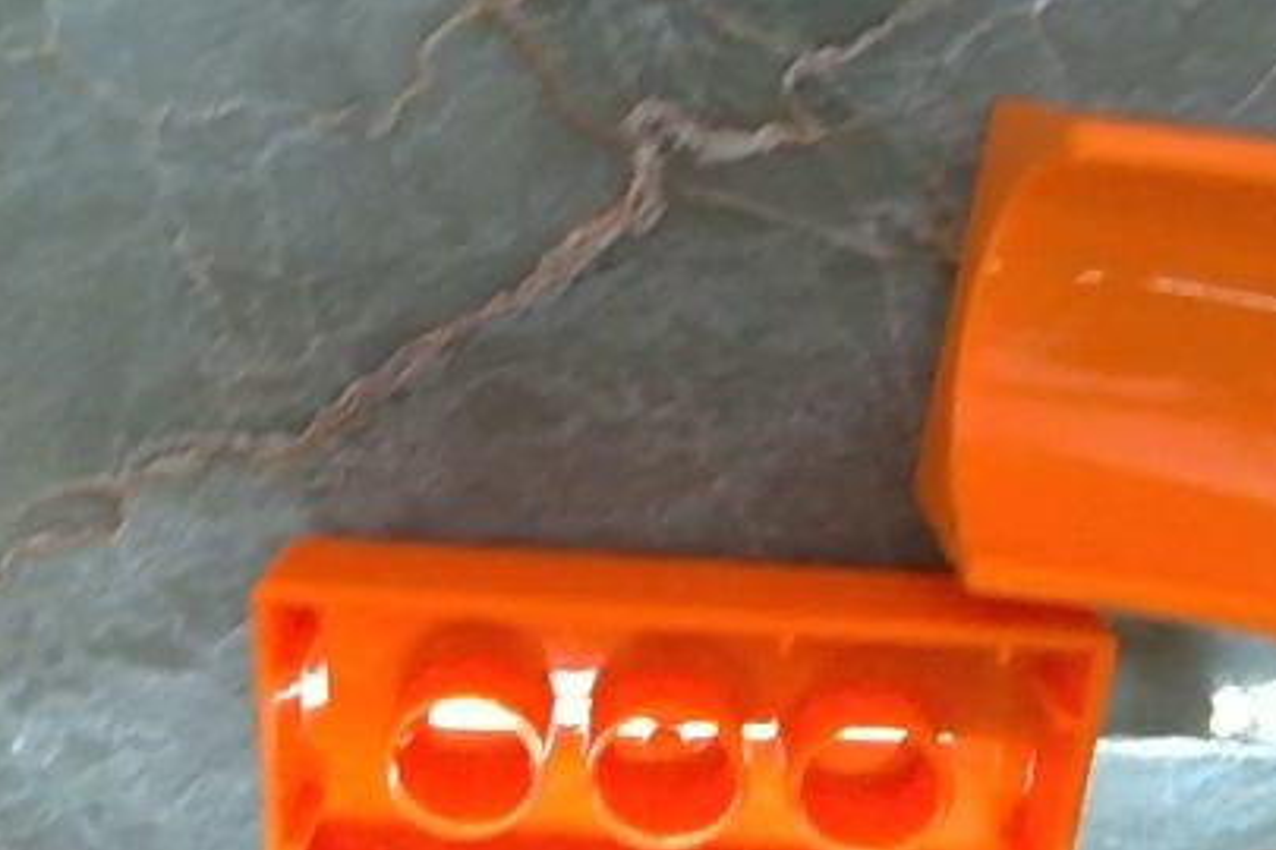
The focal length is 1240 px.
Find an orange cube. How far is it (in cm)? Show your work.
Pixel: (751, 763)
Edge pixels: (261, 733), (1082, 784)
Size in pixels = sqrt((1082 - 261)^2 + (784 - 733)^2) = 823 px
Real size ≈ 6.6 cm
Depth = focal length * real size / size in pixels = 1240 * 6.6 / 823 = 9.9 cm
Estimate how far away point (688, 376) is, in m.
0.099
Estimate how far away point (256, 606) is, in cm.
9.9
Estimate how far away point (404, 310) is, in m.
0.099
